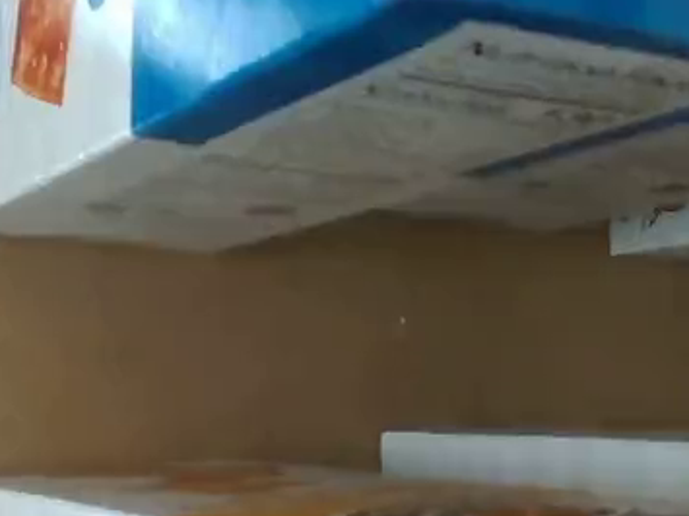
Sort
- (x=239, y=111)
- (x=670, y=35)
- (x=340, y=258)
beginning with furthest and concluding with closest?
(x=340, y=258)
(x=239, y=111)
(x=670, y=35)

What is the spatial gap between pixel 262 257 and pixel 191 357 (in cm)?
3.7

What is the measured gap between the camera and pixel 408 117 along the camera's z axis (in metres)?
0.170

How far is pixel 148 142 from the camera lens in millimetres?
189

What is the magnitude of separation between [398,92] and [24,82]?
11.3 centimetres

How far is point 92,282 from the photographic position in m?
0.317

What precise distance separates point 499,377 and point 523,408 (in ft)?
0.045

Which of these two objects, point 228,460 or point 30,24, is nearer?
point 30,24

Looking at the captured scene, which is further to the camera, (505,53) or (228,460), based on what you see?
(228,460)

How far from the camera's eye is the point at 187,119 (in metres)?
0.174

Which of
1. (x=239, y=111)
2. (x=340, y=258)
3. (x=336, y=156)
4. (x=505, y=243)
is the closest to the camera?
(x=239, y=111)

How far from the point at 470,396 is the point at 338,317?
0.055 m

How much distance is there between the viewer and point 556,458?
11.10 inches

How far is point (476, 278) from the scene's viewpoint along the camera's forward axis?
38.2cm

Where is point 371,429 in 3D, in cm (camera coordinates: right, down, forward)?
(0.8, 5.3, 35.7)

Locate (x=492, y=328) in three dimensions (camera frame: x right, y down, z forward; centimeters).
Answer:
(4.8, 2.3, 38.3)

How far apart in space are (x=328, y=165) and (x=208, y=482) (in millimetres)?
84

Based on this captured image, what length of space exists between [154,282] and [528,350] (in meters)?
0.134

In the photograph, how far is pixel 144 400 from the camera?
32.1 centimetres

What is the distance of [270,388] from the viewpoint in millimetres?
340

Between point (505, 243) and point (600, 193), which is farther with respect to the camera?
point (505, 243)

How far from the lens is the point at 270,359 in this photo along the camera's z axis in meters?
0.341

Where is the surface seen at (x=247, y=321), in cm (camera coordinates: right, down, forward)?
(-2.8, 1.8, 33.9)
